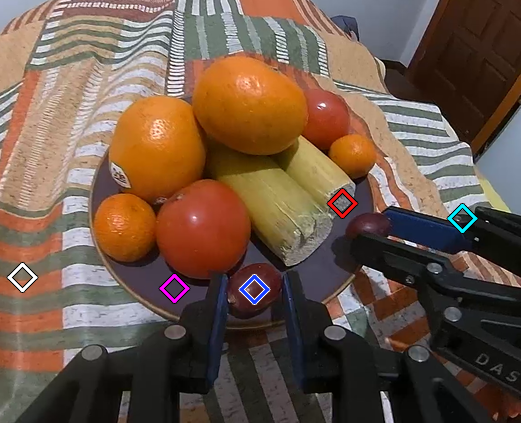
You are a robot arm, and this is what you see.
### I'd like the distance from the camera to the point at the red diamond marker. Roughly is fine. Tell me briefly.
About 17 cm.

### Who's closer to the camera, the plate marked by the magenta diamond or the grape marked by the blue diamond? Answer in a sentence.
The grape is closer to the camera.

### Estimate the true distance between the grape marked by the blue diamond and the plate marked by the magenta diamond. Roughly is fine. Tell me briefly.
5 cm or so.

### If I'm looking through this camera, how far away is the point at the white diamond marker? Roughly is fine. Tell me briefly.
Around 13 cm.

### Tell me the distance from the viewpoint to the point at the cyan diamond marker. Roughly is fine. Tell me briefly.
Roughly 13 cm.

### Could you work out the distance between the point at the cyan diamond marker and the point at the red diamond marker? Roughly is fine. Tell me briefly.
Best guess: 8 cm.

